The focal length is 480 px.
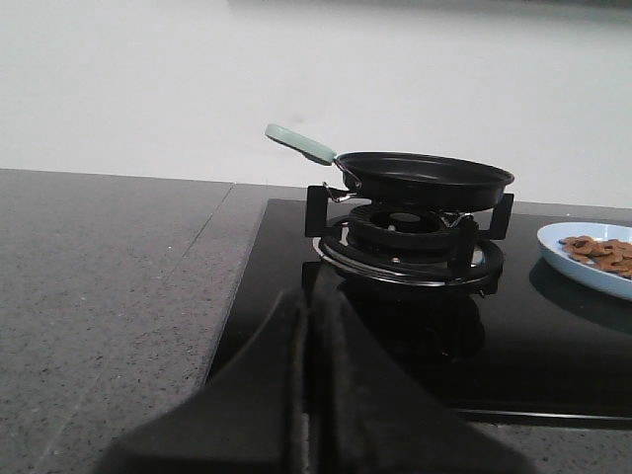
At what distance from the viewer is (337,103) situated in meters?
0.71

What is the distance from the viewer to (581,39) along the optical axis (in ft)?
2.26

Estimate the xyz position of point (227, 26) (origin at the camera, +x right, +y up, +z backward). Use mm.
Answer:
(-124, 262, -677)

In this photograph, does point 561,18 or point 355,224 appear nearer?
point 355,224

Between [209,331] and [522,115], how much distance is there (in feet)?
1.94

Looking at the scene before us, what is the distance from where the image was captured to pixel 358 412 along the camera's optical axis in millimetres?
67

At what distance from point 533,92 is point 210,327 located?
0.60 m

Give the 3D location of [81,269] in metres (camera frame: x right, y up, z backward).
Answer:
(-0.196, -0.045, -0.406)

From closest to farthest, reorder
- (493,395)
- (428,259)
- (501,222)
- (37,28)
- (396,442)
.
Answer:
1. (396,442)
2. (493,395)
3. (428,259)
4. (501,222)
5. (37,28)

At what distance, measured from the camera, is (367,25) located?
2.227 feet

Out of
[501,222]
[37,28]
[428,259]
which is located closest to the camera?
[428,259]

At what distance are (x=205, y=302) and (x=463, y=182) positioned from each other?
0.29m

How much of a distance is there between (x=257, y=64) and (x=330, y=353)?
65.1 centimetres

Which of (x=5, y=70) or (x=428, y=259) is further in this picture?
(x=5, y=70)

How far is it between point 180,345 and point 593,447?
0.763 ft

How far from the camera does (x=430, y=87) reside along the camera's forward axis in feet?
2.31

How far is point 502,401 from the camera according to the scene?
26.6 centimetres

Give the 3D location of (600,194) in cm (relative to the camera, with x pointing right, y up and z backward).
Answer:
(44.2, 3.3, -76.0)

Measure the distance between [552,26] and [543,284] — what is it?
1.421ft

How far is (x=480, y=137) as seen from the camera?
0.73 metres

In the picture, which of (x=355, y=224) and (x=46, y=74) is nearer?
(x=355, y=224)

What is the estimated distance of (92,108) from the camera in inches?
27.84

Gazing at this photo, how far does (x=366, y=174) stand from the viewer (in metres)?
0.40
